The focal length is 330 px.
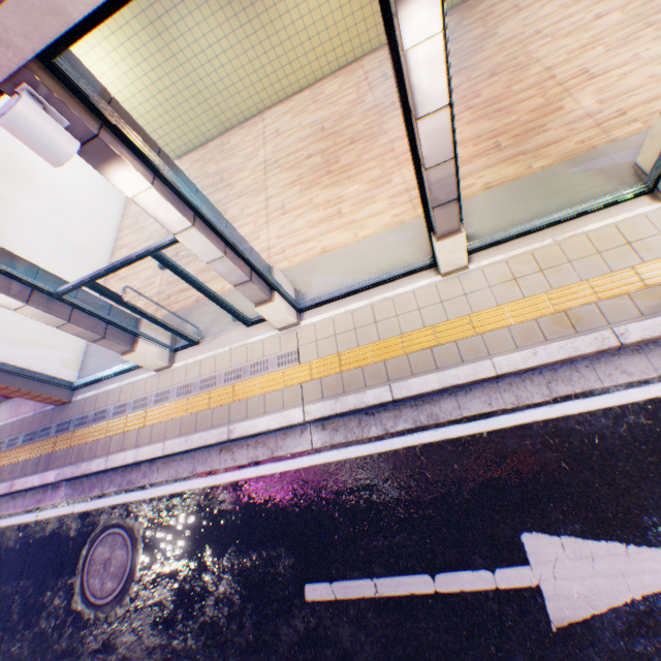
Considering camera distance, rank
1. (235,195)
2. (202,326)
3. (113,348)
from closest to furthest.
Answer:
(113,348) < (202,326) < (235,195)

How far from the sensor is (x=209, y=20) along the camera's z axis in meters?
7.81

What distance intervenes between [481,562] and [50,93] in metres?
5.96

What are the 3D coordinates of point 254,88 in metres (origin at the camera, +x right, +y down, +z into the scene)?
(-2.09, -6.68, 9.12)

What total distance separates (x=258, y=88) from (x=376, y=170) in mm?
5078

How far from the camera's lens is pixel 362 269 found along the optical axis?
583 cm

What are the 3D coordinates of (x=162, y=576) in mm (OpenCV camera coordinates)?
(-2569, 3770, 5059)

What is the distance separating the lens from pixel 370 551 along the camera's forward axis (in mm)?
4148

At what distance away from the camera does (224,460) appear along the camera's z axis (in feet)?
18.0

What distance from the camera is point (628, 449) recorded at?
3.61 m

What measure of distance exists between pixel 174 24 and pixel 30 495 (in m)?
11.0

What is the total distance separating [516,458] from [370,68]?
9513 mm

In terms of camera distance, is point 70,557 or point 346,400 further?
point 70,557

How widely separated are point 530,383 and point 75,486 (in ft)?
27.2

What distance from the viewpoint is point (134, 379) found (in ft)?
22.7

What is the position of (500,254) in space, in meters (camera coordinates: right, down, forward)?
(2.54, -1.13, 4.93)

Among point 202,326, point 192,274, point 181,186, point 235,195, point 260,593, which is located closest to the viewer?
point 181,186

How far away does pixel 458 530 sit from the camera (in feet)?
12.8

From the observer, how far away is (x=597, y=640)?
10.2 ft

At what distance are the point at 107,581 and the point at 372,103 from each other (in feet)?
35.5

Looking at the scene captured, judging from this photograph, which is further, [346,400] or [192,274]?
[192,274]

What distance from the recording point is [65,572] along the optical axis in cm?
578

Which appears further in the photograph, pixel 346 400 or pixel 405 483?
pixel 346 400
